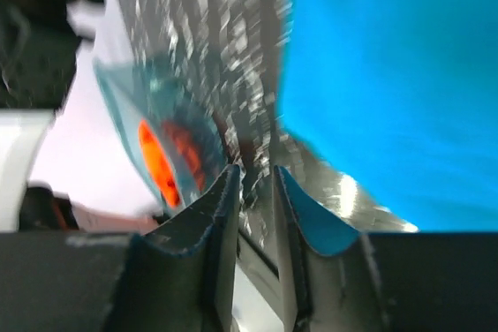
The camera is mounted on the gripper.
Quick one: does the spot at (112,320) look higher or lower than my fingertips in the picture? lower
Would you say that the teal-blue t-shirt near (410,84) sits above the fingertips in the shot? yes
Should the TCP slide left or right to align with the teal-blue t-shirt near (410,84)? right
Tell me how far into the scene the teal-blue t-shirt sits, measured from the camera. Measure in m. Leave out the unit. 0.177
